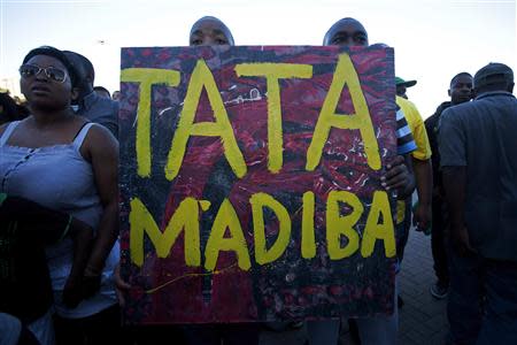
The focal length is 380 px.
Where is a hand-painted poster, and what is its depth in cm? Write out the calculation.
Location: (255, 182)
Edges: (198, 322), (313, 48)
Span in pixels = √((313 - 198)² + (322 - 48)²) = 297 px
True span ≈ 91.6 cm
Depth = focal length · true span / span in pixels = 380 · 91.6 / 297 = 117.2 cm
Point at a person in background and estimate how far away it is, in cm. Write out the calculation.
Location: (439, 208)
Edges: (434, 296), (453, 77)
Span in pixels = √((453 - 434)² + (296 - 77)²) = 220 px
True span ≈ 149.3 cm
Depth = focal length · true span / span in pixels = 380 · 149.3 / 220 = 257.9 cm
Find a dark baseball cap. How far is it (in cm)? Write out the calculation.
Location: (493, 75)
Edges: (473, 78), (512, 71)
Span in pixels = √((512 - 473)² + (78 - 71)²) = 40 px
True span ≈ 18.2 cm
Depth = focal length · true span / span in pixels = 380 · 18.2 / 40 = 172.9 cm
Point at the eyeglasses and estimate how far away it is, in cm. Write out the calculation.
Location: (47, 71)
Edges: (20, 69), (66, 76)
Span in pixels = √((66 - 20)² + (76 - 69)²) = 47 px
True span ≈ 15.6 cm
Depth = focal length · true span / span in pixels = 380 · 15.6 / 47 = 126.1 cm
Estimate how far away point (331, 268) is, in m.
1.18
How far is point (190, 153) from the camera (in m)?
1.16
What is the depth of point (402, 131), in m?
1.38
